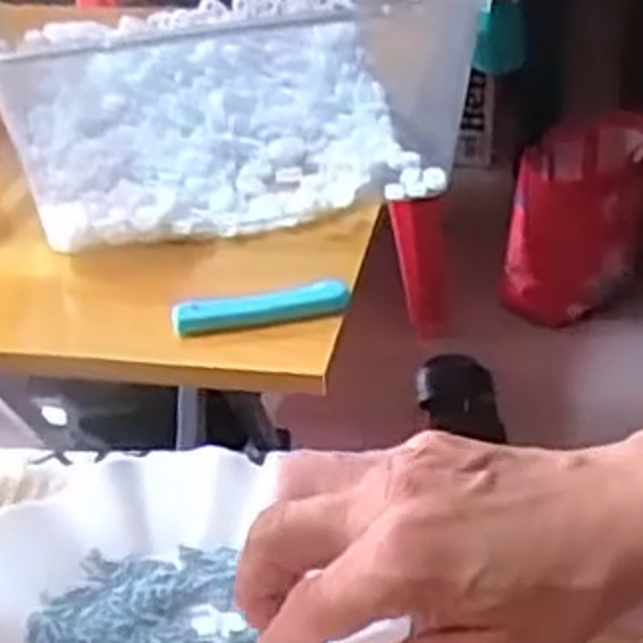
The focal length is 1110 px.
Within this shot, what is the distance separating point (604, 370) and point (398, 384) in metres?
0.276

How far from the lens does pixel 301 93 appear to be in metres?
0.852

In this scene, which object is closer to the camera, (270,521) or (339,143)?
(270,521)

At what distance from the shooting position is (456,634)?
34.2 cm

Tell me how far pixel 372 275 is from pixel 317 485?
44.13 inches

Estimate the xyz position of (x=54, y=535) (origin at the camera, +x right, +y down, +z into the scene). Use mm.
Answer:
(-113, 91, 469)

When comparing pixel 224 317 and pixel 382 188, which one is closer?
pixel 224 317

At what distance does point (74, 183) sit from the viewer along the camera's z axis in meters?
0.724

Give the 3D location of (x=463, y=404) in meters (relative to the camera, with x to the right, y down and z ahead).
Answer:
(0.169, 0.099, 1.312)

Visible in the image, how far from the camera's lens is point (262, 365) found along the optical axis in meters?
0.606

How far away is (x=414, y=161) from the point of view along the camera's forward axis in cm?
75.4

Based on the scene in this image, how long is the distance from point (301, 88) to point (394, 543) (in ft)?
1.885

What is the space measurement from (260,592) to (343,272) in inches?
14.29

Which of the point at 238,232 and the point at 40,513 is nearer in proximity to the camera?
the point at 40,513

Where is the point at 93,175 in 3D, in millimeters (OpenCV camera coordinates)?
(-147, -94, 735)

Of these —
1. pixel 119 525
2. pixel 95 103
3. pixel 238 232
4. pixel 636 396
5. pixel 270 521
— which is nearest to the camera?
pixel 270 521

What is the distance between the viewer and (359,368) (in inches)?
56.95

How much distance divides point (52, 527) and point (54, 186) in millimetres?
304

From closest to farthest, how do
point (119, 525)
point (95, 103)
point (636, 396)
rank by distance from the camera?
point (119, 525) < point (95, 103) < point (636, 396)

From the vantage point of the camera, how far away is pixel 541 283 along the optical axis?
1.445 m

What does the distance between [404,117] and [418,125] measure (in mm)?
21

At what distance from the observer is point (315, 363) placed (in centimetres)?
60.9

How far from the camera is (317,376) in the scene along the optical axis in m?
0.595
